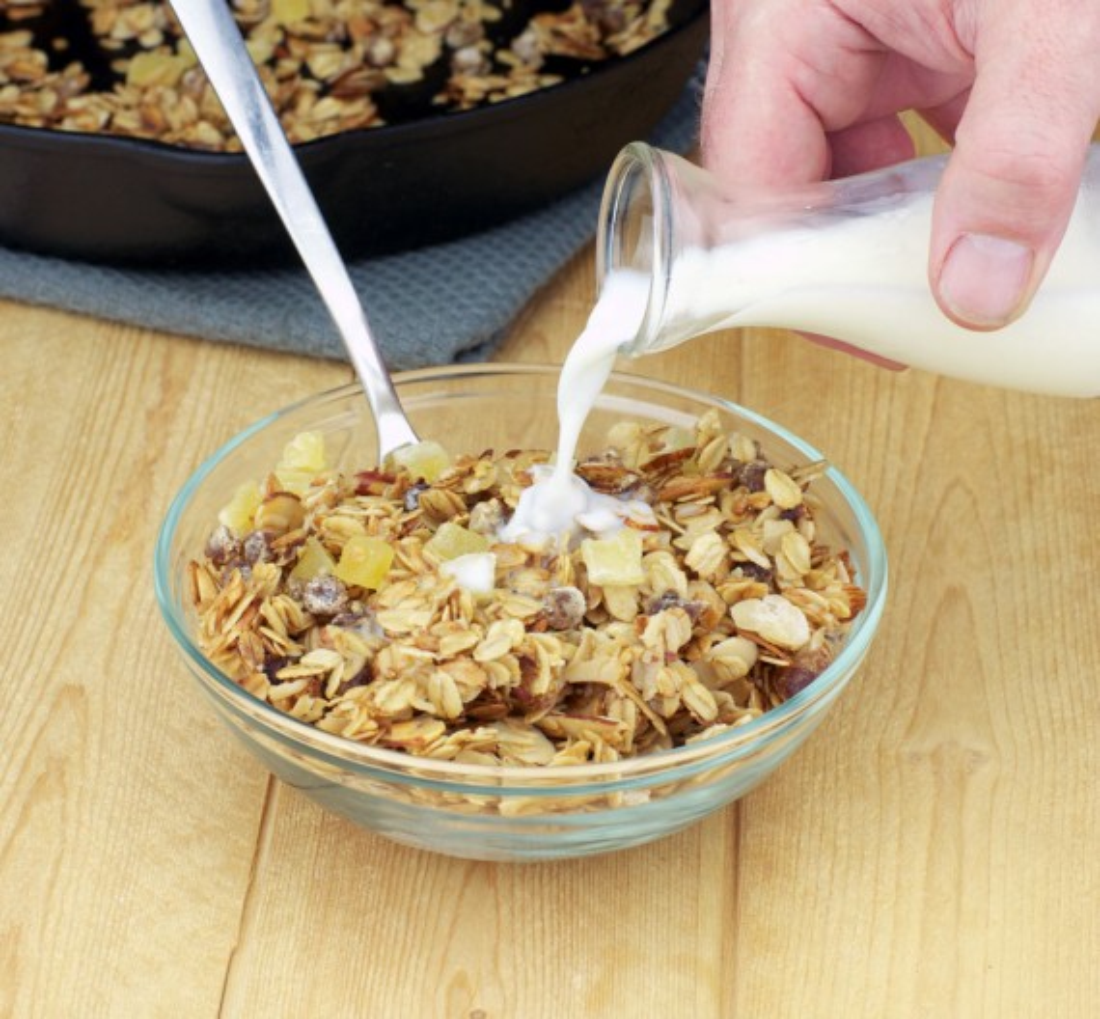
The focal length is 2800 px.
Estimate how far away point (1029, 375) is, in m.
0.57
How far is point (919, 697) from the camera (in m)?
0.61
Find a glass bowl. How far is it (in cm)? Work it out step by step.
Pixel: (485, 788)
Edge pixels: (155, 574), (838, 695)
Size in pixels = √((838 - 155)² + (695 - 574)²) = 694 px
Real size ≈ 13.3 cm
Distance = focal length × real size / size in pixels = 2800 × 13.3 / 694 = 53.7 cm
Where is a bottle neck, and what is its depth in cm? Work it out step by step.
Pixel: (637, 234)
Edge pixels: (635, 143), (641, 354)
Size in pixels = √((641 - 635)² + (354 - 143)²) = 211 px
Real size ≈ 4.1 cm
Distance = focal length × real size / size in pixels = 2800 × 4.1 / 211 = 54.4 cm
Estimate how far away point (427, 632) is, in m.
0.54
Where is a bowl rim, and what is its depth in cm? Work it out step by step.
Pixel: (523, 772)
Edge pixels: (165, 616), (877, 628)
Size in pixels = √((877 - 165)² + (628 - 616)²) = 712 px
Real size ≈ 13.2 cm
Distance = focal length × real size / size in pixels = 2800 × 13.2 / 712 = 51.9 cm
